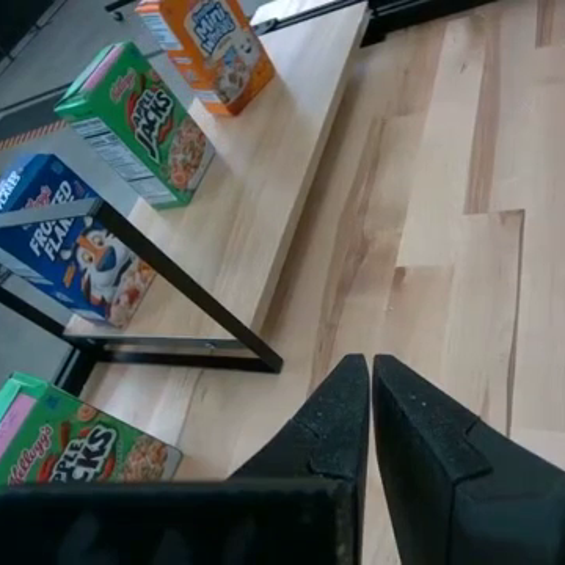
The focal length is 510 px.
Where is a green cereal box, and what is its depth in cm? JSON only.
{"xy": [121, 109], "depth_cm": 39.4}
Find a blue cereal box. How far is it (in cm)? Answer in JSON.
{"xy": [61, 253], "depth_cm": 34.8}
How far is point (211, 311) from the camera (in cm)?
30.2
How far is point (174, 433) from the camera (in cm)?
37.4
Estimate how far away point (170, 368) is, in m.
0.414
